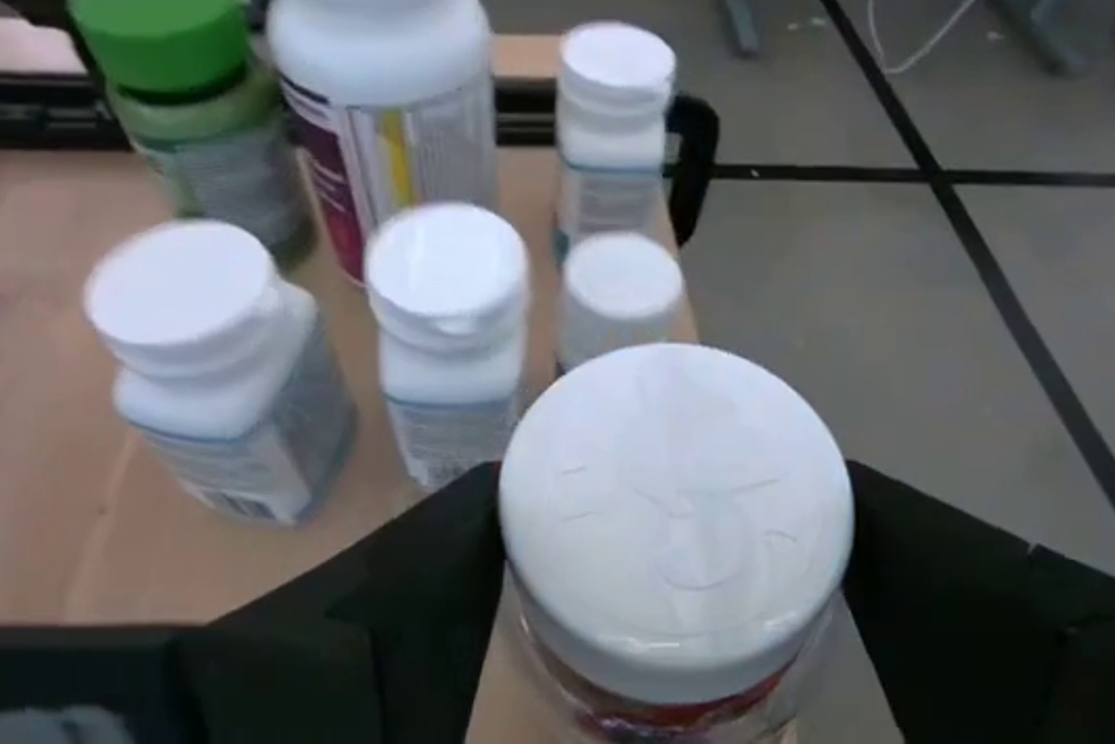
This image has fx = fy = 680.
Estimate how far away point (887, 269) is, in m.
1.756
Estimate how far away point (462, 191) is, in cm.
21.5
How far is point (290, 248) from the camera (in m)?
0.252
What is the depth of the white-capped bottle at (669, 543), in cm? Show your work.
Real size ≈ 4.4 cm
Edges: (506, 543), (851, 543)
Size in pixels = 851 − 506 = 345 px
Depth = focal length × real size ÷ size in pixels = 680 × 4.4 ÷ 345 = 8.7 cm
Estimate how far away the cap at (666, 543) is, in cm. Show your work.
Real size ≈ 4.4 cm
Edges: (506, 543), (851, 543)
Size in pixels = 851 − 506 = 345 px
Depth = focal length × real size ÷ size in pixels = 680 × 4.4 ÷ 345 = 8.7 cm
